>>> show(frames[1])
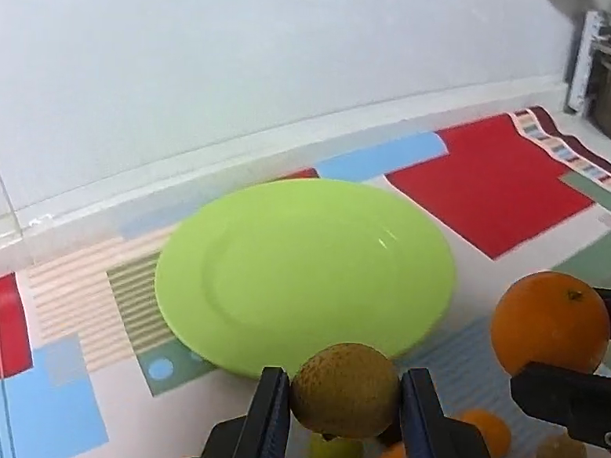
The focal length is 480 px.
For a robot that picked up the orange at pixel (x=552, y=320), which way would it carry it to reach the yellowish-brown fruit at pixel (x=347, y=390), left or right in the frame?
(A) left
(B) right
A
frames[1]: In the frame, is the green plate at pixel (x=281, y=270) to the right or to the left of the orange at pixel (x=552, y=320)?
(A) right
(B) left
B
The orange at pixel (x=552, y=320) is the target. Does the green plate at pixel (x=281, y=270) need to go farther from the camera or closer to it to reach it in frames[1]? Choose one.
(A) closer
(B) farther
A
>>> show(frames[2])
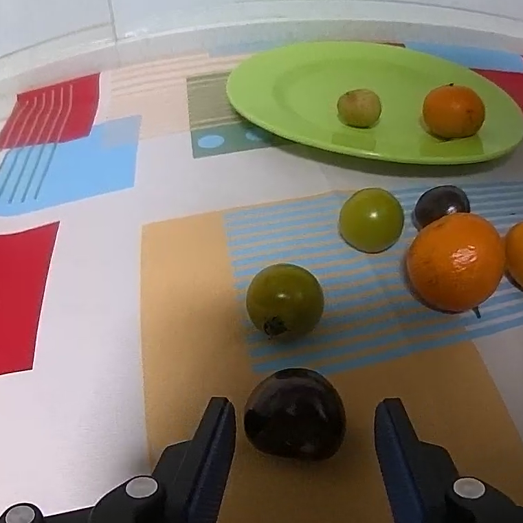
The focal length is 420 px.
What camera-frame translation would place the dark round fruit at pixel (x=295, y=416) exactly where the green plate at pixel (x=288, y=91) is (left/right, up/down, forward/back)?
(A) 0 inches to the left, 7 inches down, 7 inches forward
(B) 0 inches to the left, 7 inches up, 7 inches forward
B
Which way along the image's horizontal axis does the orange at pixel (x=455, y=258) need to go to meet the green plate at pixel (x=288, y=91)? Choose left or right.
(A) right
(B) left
B
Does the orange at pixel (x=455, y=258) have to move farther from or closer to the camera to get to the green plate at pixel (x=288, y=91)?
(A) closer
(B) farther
B
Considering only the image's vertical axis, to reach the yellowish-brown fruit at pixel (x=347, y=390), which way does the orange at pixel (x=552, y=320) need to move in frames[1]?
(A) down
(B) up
A
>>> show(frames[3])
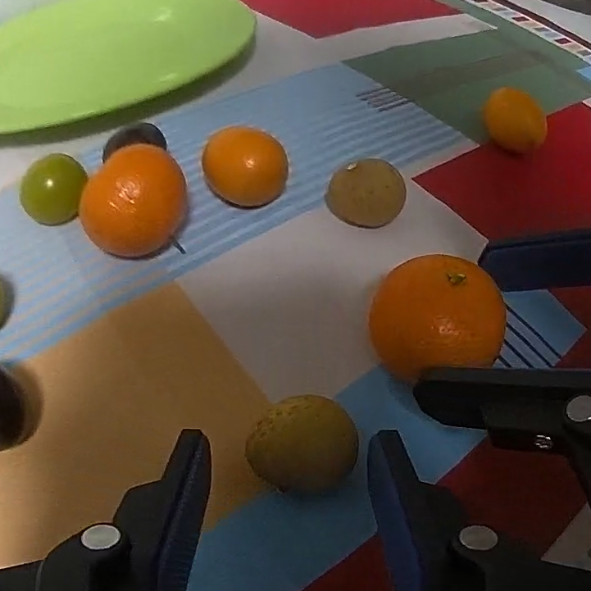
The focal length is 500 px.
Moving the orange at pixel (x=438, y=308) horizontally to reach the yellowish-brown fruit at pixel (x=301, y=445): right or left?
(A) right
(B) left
B
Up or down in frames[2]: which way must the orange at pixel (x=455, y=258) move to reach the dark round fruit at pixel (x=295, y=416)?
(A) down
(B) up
A
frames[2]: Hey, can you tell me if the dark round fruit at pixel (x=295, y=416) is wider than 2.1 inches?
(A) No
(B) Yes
A
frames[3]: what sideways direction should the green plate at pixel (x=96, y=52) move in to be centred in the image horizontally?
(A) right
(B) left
A
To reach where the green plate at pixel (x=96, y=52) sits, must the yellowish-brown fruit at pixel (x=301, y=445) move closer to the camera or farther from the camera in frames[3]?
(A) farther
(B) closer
A
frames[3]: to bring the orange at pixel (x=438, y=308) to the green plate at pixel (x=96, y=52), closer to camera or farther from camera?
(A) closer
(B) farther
B
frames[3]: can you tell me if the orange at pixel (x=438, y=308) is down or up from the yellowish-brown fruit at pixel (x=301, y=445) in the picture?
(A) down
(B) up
B
